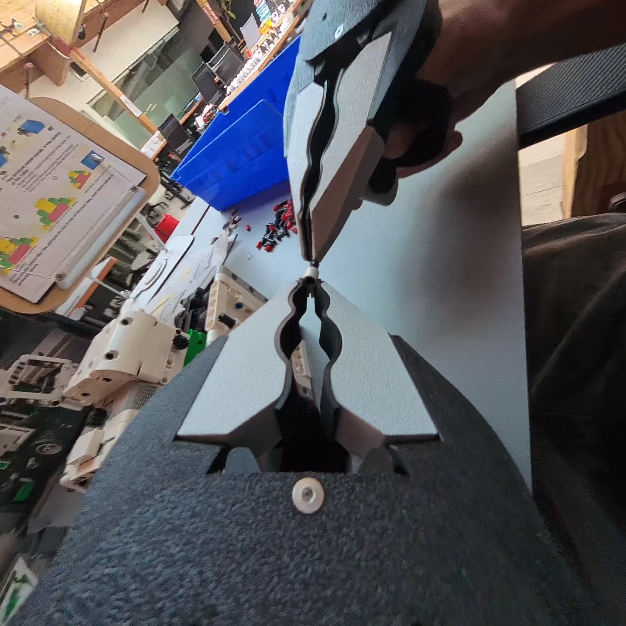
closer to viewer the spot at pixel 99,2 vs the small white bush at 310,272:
The small white bush at 310,272
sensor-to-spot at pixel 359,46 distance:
5.3 inches
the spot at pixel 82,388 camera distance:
7.9 inches
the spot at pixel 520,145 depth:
9.8 inches
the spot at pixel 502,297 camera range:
5.7 inches
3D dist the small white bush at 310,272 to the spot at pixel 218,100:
222.2 inches
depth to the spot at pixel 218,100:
169.6 inches
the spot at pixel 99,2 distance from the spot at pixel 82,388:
331.3 inches
